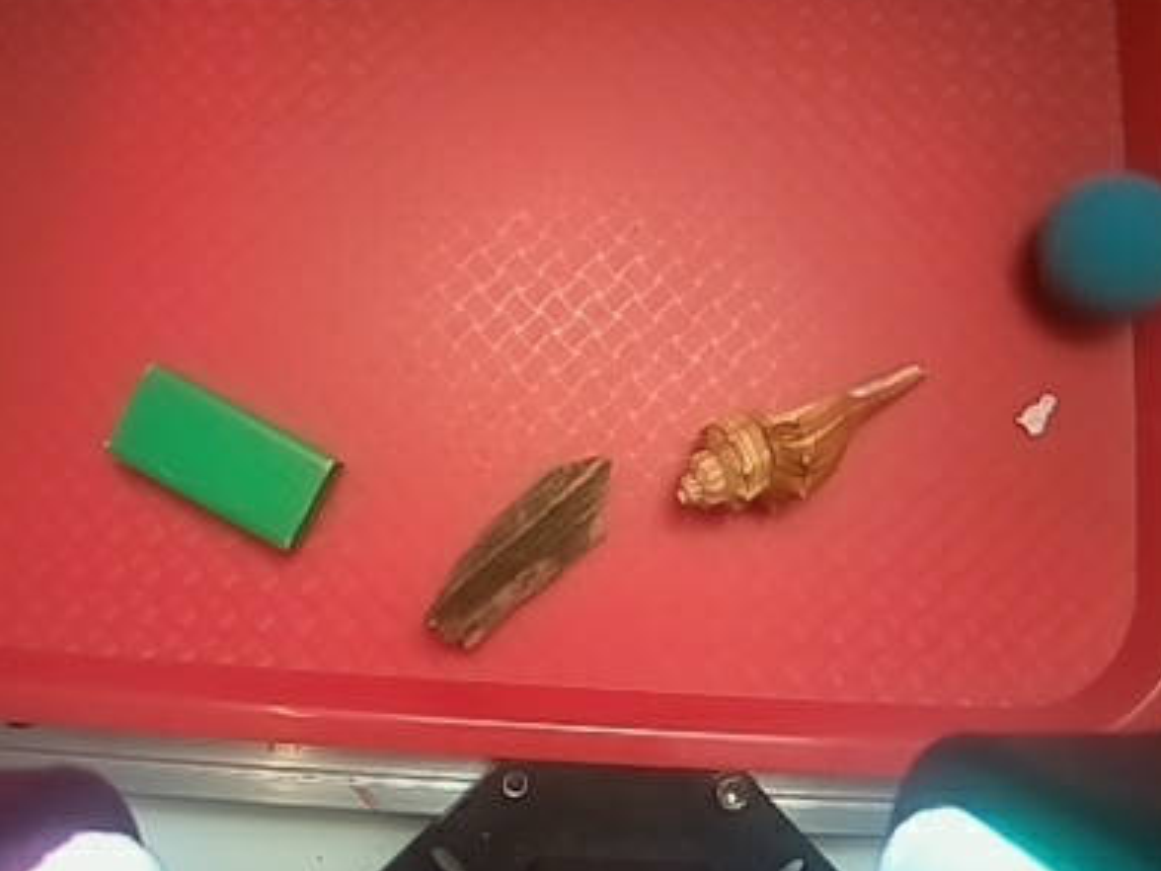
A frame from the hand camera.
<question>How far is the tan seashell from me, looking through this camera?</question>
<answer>267 mm</answer>
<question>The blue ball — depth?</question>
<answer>263 mm</answer>
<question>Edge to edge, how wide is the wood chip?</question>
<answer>23 mm</answer>
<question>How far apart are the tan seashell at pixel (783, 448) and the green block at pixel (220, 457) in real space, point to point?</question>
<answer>155 mm</answer>
